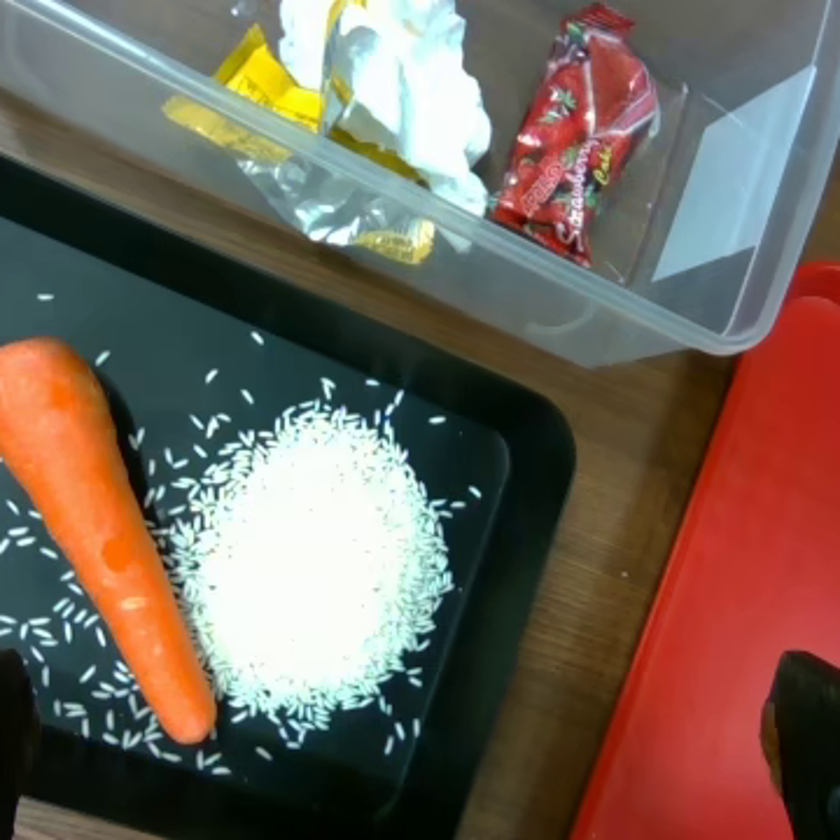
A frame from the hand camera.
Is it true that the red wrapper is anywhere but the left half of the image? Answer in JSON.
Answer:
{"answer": "yes"}
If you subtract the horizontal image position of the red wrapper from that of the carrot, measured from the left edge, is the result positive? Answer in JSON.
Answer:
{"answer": "no"}
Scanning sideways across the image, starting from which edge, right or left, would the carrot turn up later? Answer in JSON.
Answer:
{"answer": "right"}
